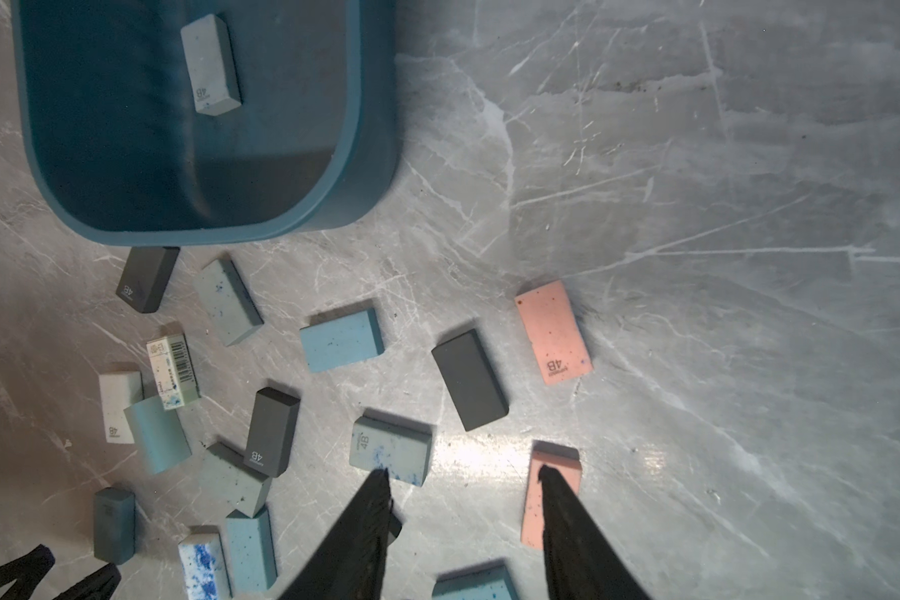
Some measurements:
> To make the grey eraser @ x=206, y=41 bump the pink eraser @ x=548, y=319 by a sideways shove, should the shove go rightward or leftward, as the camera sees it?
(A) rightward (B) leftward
A
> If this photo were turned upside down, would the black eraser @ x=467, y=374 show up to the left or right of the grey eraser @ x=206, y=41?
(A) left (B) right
A
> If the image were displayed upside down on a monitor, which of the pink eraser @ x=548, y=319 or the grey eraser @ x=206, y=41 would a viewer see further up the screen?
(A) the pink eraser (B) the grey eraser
A
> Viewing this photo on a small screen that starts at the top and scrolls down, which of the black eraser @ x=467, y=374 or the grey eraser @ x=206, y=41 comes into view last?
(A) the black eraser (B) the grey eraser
A
